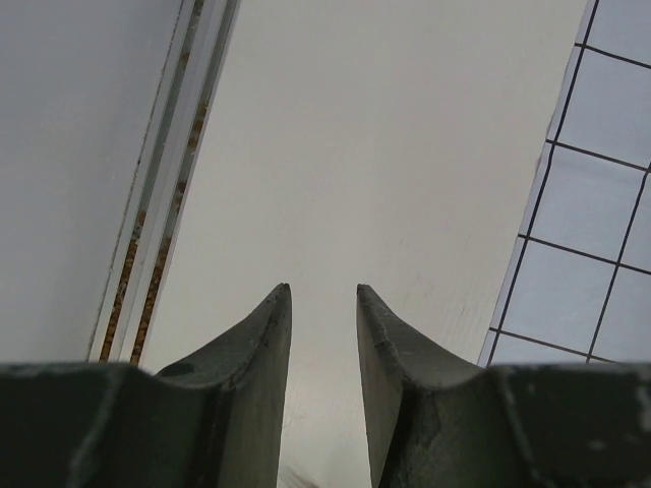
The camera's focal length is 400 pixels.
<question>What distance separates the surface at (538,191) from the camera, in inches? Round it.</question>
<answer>13 in</answer>
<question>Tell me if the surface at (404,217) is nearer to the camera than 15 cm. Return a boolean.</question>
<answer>False</answer>
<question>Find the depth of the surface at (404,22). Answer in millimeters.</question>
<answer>322 mm</answer>
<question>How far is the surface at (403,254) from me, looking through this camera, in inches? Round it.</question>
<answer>13 in</answer>
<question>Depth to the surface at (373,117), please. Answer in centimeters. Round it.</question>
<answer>33 cm</answer>
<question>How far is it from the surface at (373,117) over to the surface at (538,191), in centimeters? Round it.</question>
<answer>15 cm</answer>
